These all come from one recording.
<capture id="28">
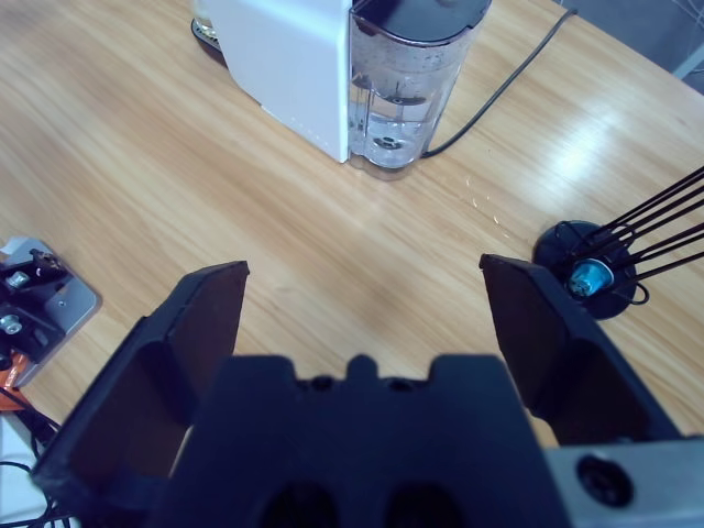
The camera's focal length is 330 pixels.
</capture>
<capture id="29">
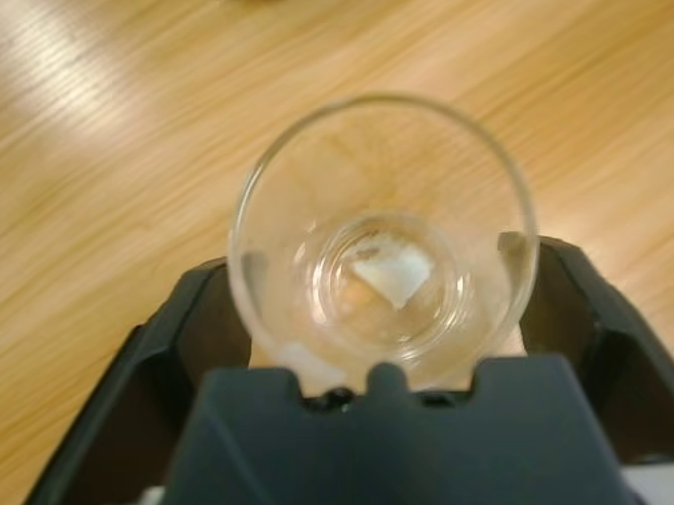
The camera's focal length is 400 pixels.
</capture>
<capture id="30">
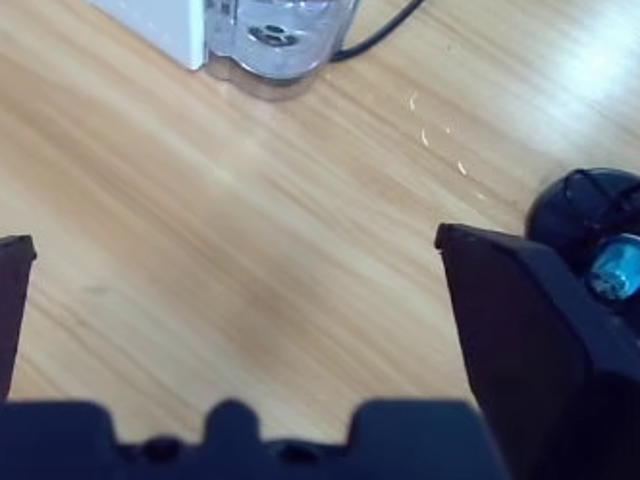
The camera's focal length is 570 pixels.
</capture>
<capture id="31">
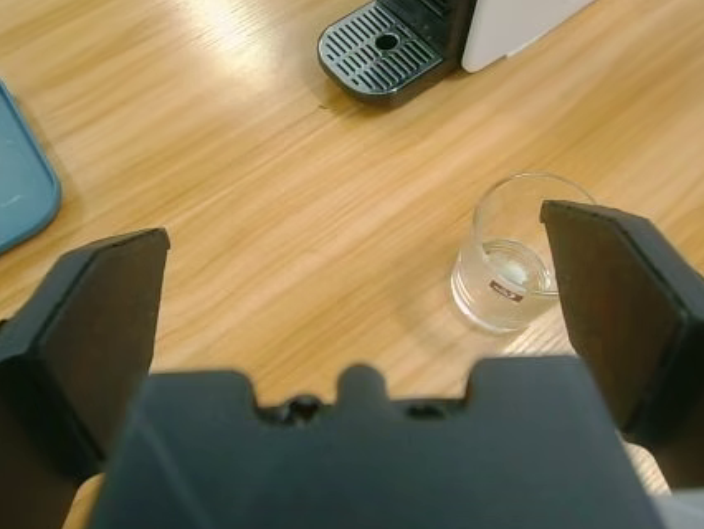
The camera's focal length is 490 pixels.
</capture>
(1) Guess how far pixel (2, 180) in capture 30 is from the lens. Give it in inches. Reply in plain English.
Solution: Approximately 12.9 inches.
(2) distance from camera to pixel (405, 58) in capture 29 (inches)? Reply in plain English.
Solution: Roughly 7.6 inches.
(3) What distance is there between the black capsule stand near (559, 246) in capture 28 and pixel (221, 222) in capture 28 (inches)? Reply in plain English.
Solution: Around 14.3 inches.
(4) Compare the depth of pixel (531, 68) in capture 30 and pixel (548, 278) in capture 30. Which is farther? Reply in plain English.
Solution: Pixel (531, 68) in capture 30, it's more distant.
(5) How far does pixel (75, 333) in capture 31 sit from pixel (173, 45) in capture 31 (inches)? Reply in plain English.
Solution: Somewhere around 16.0 inches.
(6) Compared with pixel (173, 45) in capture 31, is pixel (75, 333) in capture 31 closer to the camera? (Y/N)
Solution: Y
